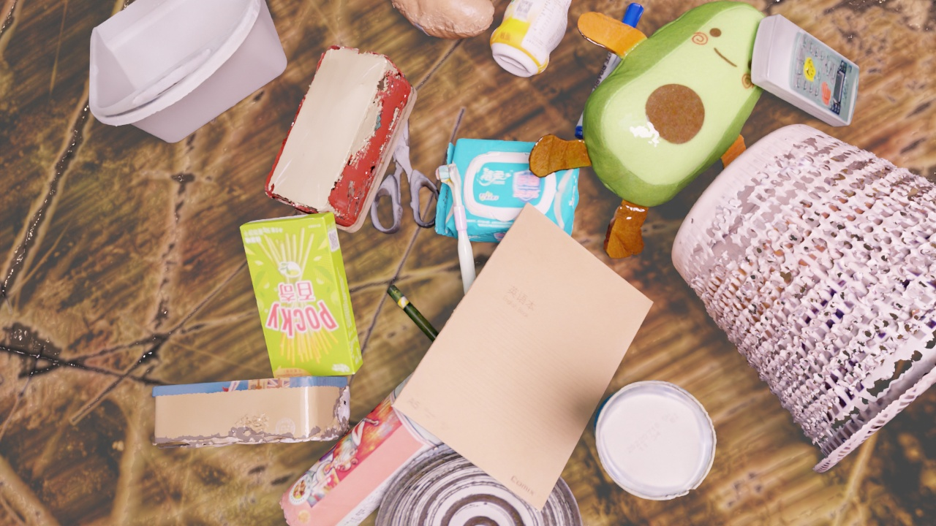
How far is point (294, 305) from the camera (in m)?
0.62
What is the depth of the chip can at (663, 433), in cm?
49.4
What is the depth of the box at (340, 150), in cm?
66.3
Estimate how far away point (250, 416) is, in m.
0.60
